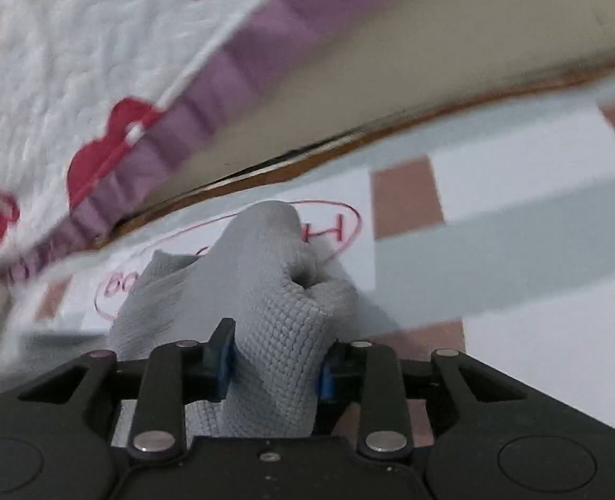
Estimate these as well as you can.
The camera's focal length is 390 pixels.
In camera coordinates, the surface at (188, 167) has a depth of 14.0 inches.
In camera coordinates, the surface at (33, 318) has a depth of 16.1 inches.
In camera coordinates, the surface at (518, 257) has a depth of 7.2 inches.
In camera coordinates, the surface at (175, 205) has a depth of 15.2 inches.
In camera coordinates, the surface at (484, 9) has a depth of 8.6 inches.
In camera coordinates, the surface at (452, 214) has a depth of 8.7 inches.
